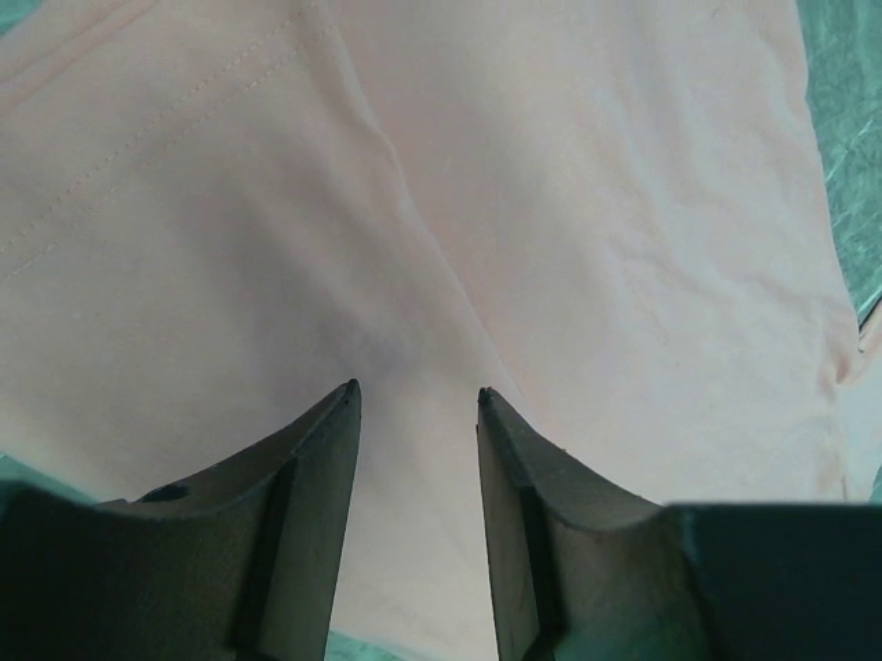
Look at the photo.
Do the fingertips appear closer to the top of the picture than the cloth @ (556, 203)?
no
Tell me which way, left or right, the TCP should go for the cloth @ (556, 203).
right
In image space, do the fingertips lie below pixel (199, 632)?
no
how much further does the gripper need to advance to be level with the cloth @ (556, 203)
about 9.1 centimetres
